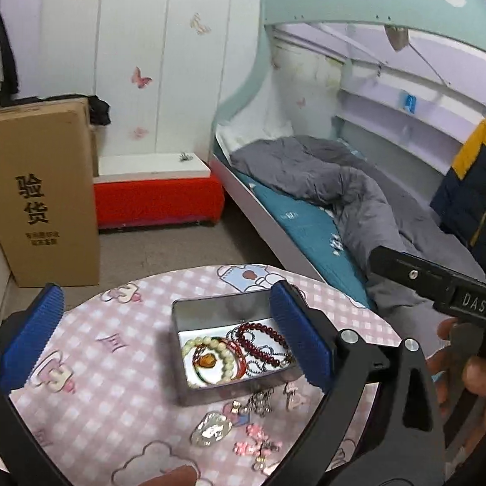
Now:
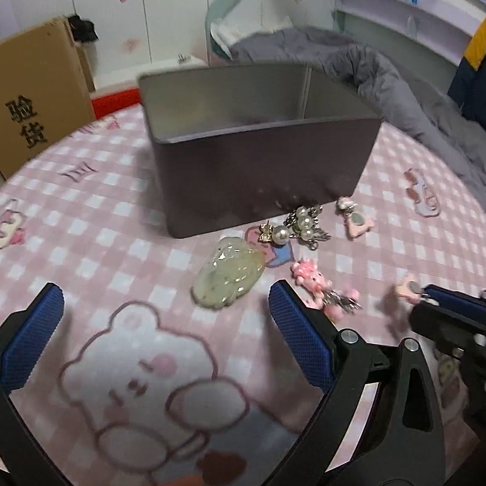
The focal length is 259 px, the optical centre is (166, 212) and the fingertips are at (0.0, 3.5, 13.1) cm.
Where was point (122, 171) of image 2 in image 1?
[147, 351]
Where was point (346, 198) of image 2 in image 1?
[292, 383]
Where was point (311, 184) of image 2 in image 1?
[272, 376]
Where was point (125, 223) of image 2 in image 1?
[151, 394]
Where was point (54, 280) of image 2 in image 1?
[105, 425]
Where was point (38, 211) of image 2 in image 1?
[84, 371]
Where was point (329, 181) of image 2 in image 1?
[284, 373]
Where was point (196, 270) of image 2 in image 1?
[193, 427]
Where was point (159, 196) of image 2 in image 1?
[172, 377]
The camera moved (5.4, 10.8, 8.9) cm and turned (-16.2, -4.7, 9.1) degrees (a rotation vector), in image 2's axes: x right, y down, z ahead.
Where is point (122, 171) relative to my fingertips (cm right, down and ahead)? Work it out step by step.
Same point in image 1: (147, 351)
Lens distortion: too large to triangulate
Depth by eye: about 19.8 cm
Right of the camera = (x - centre x) * depth / focal length = (122 - 166) * 19.8 / 259 = -3.4 cm
Down from the camera = (y - centre y) * depth / focal length = (171 - 212) * 19.8 / 259 = -3.1 cm
From the fingertips = (right, down, depth) - fingertips = (-3.4, -3.1, 19.8) - (0.0, 3.5, 13.1) = (-3.4, -6.6, 6.7) cm
If I closed now, would that point be between the fingertips? no
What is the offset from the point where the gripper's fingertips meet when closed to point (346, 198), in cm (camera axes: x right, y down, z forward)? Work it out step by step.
Same point in image 1: (292, 383)
Lens distortion: too large to triangulate
Depth by eye: about 14.6 cm
Right of the camera: about 12.4 cm
Down from the camera: about -0.9 cm
From the fingertips = (right, down, depth) - fingertips = (12.4, -0.9, 14.6) - (0.0, 3.5, 13.1) = (12.4, -4.4, 1.5) cm
If I closed now, would that point be between the fingertips? no
